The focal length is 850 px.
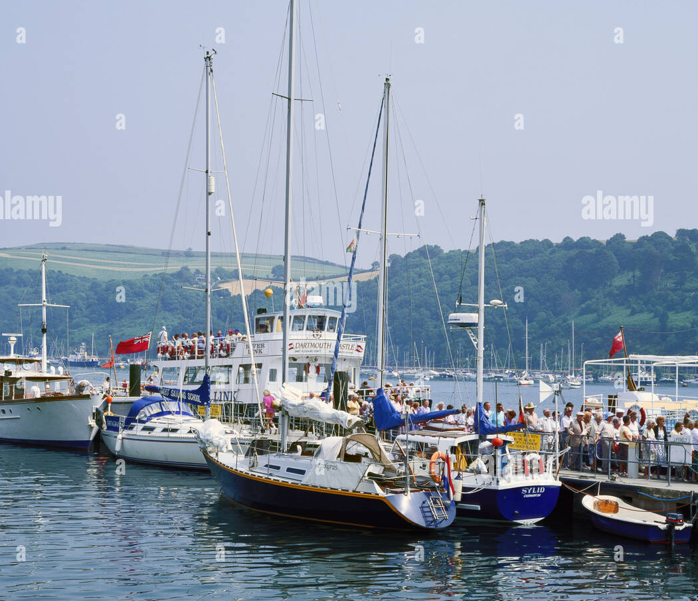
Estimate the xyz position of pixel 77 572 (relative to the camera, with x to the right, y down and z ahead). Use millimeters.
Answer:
(-5903, 5905, 18159)

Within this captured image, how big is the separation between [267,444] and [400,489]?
19.2 feet

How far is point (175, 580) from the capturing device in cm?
1776

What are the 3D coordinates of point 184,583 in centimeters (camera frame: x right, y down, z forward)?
(-344, 593, 1757)

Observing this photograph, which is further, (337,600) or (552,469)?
(552,469)

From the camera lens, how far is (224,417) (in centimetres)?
4176

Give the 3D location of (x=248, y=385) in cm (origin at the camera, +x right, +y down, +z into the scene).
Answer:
(-501, 423, 4203)

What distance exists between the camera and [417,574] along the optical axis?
61.6 ft

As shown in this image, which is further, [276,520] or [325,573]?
[276,520]

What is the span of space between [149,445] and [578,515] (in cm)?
1973

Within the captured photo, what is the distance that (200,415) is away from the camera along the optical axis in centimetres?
4290

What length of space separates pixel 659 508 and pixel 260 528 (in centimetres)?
1090

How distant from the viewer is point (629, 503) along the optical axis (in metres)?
23.7

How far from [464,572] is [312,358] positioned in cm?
2229

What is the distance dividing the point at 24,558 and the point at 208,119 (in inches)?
1092

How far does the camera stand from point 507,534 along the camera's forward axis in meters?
23.4

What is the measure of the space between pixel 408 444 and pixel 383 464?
316 cm

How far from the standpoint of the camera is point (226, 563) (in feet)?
63.7

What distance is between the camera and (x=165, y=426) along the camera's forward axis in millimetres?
37318

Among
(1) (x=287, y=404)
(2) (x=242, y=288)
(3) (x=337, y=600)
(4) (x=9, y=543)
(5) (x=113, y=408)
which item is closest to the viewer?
(3) (x=337, y=600)

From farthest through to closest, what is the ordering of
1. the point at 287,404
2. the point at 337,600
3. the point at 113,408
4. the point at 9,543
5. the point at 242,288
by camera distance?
the point at 113,408
the point at 242,288
the point at 287,404
the point at 9,543
the point at 337,600

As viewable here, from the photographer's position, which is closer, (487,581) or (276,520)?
(487,581)

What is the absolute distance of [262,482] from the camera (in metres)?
24.7
